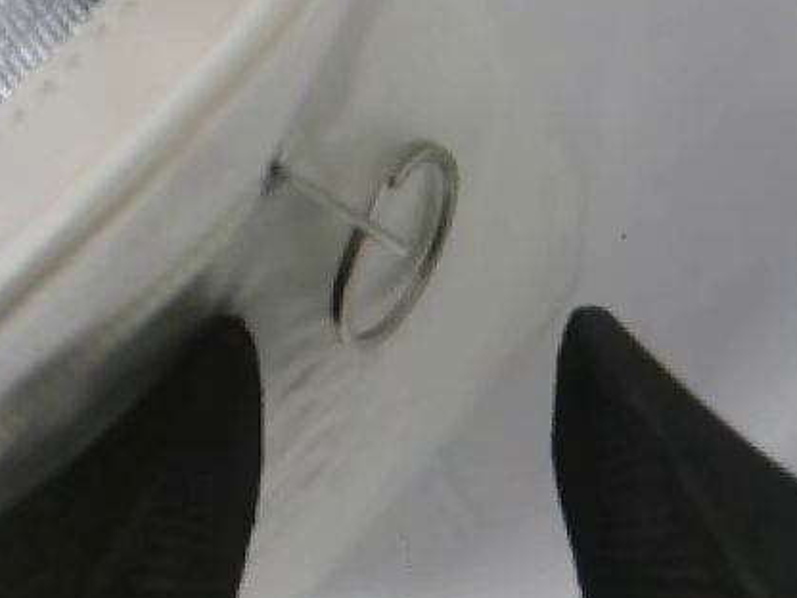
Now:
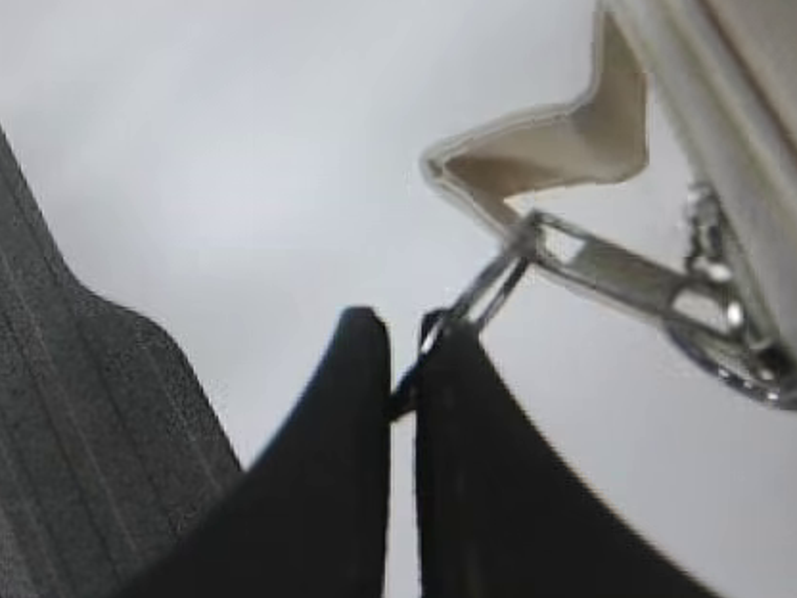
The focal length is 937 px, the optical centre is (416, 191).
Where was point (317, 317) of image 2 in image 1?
out of view
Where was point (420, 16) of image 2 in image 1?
out of view
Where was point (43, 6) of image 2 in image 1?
out of view
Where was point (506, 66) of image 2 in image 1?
out of view
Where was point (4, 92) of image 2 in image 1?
out of view
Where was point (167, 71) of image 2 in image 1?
out of view
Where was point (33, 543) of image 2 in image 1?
out of view
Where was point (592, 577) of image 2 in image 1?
on the gripper
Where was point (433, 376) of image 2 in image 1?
on the gripper
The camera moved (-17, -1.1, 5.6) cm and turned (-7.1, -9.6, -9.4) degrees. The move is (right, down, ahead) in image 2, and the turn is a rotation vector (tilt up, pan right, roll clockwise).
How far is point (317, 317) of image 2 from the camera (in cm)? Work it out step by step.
Match in image 1: out of view, so can't triangulate
Depth: about 27.4 cm
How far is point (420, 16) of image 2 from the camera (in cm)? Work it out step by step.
Match in image 1: out of view, so can't triangulate
Depth: about 28.3 cm
